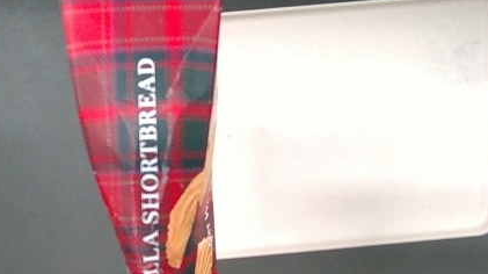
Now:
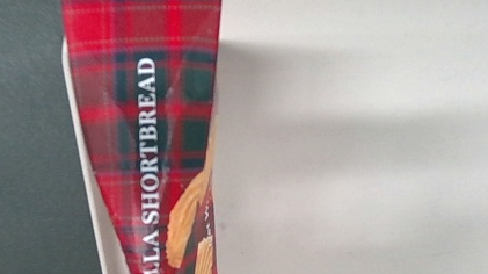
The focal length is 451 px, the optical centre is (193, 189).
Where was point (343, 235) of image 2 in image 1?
[289, 144]
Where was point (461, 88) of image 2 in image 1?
[346, 71]
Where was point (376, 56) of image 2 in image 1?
[304, 54]
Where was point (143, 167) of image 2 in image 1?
moved
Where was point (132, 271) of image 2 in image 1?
moved
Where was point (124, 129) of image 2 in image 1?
moved
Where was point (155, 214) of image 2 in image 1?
moved
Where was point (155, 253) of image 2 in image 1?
moved
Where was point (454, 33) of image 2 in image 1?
[342, 44]
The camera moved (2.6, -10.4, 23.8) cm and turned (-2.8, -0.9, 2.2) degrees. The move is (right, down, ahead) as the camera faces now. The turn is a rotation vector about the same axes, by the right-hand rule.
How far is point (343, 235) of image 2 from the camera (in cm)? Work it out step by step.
Match in image 1: (289, 144)
Lens distortion: small
Without the rotation = (289, 144) rotated by (2.8, 0.9, -2.2) degrees = (295, 118)
Shift in y = 118 - 235 = -117 px
Pixels from centre = 118 - 189 = -71 px
Depth = (focal length × move down - pixels from centre × move ahead) / shift = (451 × (-10.4) - (-71) × 23.8) / (-117) = (-4690.4 - (-1689.8)) / (-117) = -3000.6 / (-117) = 25.6 cm
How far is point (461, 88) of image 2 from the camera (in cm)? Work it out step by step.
Match in image 1: (346, 71)
Lens distortion: small
Without the rotation = (346, 71) rotated by (2.8, 0.9, -2.2) degrees = (351, 40)
Shift in x = 351 - 461 = -110 px
Pixels from centre = 351 - 193 = 158 px
Depth = (focal length × move right - pixels from centre × move ahead) / shift = (451 × 2.6 - 158 × 23.8) / (-110) = (1172.6 - 3760.4) / (-110) = -2587.8 / (-110) = 23.5 cm
